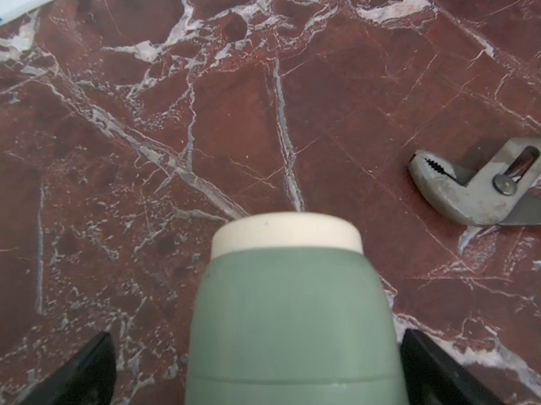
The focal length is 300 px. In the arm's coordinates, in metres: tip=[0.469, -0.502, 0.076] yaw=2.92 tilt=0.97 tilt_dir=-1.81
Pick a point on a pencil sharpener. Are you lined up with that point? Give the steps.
Pencil sharpener: pixel (294, 323)
Spot straight below the gripper: (258, 341)
Gap right in the picture ~ 0.008 m
Gap up in the picture ~ 0.003 m
Picture right, in the arm's axes = (cos(yaw), sin(yaw)) = (cos(2.92), sin(2.92)) = (-0.976, 0.220)
Picture up, in the arm's axes = (-sin(yaw), cos(yaw)) = (-0.220, -0.976)
Move = gap right * picture right + gap up * picture up = 0.008 * (-0.976, 0.220) + 0.003 * (-0.220, -0.976) = (-0.008, -0.001) m
Target = tip + move = (0.469, -0.502) + (-0.008, -0.001) = (0.461, -0.503) m
Distance to move = sqrt((-0.008)**2 + (-0.001)**2) = 0.008 m
Lined up (within 0.02 m)? 0.008 < 0.02, so yes
